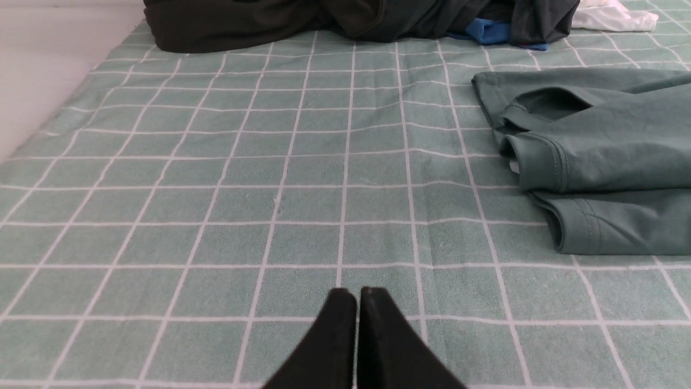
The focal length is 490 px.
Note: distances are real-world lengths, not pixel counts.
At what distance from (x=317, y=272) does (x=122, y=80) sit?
0.35m

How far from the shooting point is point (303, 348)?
86 mm

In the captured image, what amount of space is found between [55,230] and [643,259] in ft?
1.27

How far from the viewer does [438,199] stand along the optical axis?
348mm

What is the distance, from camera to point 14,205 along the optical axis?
36.2 centimetres

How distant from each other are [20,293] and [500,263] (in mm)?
293

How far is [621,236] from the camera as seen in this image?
29.3cm

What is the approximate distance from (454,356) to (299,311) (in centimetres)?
8.8

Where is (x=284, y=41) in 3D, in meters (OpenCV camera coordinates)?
(-0.076, -0.191, 0.585)

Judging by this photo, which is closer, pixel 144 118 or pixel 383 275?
pixel 383 275

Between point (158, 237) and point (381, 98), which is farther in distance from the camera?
point (381, 98)

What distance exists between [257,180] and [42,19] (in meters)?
0.58

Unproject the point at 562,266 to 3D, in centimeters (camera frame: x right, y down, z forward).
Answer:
(13.0, 4.0, 29.6)

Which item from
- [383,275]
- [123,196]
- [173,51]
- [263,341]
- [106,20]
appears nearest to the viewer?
[263,341]

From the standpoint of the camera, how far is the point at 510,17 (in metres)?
0.55

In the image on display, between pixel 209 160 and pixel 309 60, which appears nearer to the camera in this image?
pixel 209 160

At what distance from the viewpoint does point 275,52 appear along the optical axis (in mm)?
562

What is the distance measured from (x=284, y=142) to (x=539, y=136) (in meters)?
0.20

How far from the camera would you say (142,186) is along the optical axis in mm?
376

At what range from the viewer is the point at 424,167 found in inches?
14.93

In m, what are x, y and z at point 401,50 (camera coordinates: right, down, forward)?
(0.061, -0.170, 0.553)

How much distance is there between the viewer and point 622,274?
0.957ft

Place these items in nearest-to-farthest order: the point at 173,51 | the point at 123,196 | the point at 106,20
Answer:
1. the point at 123,196
2. the point at 173,51
3. the point at 106,20
